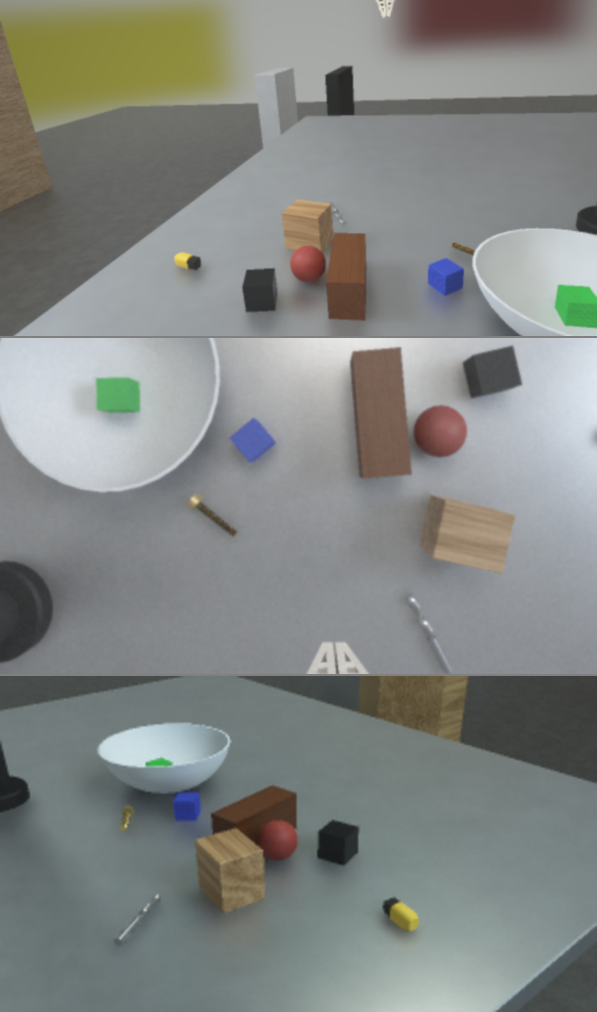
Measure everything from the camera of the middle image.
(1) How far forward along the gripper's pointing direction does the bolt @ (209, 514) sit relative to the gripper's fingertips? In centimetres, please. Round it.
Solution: 29 cm.
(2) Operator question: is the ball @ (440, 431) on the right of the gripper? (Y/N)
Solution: Y.
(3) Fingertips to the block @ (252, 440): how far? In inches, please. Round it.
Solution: 12 in.
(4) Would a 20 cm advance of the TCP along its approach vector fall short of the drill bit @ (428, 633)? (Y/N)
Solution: Y.
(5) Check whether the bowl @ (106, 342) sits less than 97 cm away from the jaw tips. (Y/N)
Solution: Y.
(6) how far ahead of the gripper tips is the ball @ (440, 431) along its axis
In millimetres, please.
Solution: 271 mm.
